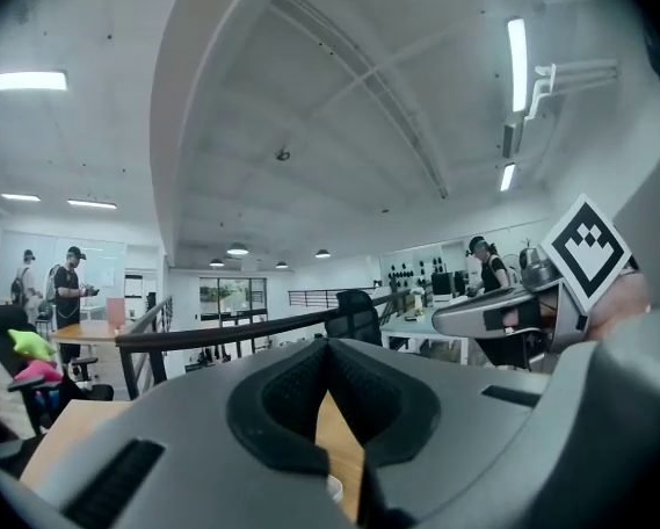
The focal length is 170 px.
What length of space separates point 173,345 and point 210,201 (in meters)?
4.300

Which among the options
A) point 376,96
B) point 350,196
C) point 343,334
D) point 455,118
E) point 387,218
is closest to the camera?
point 343,334

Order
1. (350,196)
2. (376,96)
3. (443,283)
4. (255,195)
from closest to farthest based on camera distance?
(376,96) → (443,283) → (255,195) → (350,196)

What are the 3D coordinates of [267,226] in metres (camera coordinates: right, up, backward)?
(-2.138, 1.285, -5.664)

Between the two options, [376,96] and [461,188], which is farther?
[461,188]

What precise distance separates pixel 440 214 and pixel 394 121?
11.721ft

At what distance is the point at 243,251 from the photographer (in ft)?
13.182

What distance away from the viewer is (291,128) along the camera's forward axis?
86.47 inches

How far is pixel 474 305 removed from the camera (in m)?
0.120

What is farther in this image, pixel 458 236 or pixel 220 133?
pixel 458 236

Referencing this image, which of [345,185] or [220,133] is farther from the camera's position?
[345,185]

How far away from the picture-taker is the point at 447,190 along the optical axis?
416.6 cm

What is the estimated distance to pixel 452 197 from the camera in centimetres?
434.2

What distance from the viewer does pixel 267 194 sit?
3985 millimetres

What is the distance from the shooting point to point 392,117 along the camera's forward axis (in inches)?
75.67

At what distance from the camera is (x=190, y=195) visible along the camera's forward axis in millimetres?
3299

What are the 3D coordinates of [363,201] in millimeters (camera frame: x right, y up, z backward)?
(989, 1832, -4854)

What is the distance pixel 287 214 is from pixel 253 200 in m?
1.233

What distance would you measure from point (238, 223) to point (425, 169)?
5.326 m

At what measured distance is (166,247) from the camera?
2924 mm

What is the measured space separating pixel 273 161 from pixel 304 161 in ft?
1.975

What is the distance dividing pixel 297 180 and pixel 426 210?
3.901 meters

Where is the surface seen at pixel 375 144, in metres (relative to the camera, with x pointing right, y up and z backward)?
(0.822, 2.113, -2.665)
